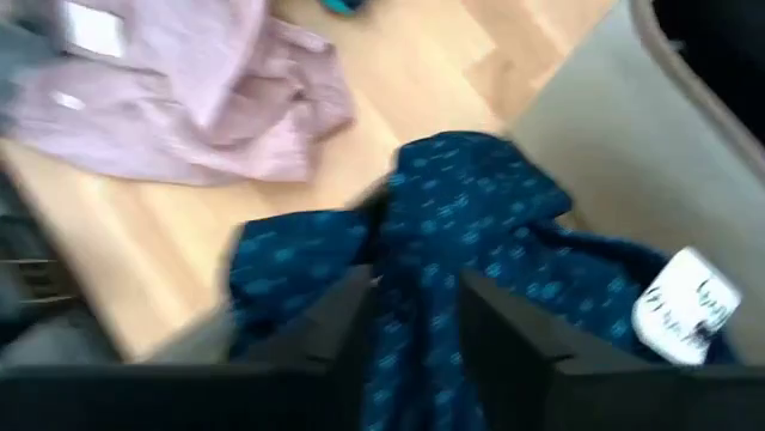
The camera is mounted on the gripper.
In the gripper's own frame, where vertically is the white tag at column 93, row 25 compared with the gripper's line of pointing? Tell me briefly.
I'd say 3.7 inches up.
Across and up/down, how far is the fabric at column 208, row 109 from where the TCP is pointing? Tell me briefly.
6.3 inches left and 0.9 inches up, roughly.
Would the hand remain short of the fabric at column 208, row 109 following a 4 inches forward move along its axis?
Yes
